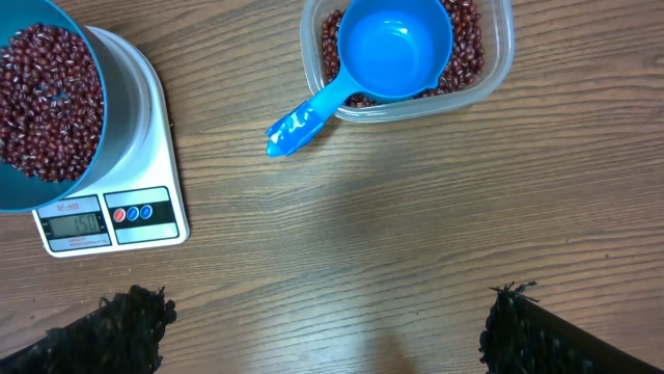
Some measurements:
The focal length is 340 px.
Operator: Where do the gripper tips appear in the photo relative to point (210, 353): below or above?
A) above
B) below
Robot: A
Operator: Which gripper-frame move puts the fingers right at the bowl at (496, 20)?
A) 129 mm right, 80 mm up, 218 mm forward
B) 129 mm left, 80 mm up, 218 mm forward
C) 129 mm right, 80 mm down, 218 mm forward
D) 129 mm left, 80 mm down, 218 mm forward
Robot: A
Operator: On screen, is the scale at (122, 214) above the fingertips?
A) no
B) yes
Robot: B
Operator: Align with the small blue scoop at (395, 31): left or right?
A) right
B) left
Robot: A
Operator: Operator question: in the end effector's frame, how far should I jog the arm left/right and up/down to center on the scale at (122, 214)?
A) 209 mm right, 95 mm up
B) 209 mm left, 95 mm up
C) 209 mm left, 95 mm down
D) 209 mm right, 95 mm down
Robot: C
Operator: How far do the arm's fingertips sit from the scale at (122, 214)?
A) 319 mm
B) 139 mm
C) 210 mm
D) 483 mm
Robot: A
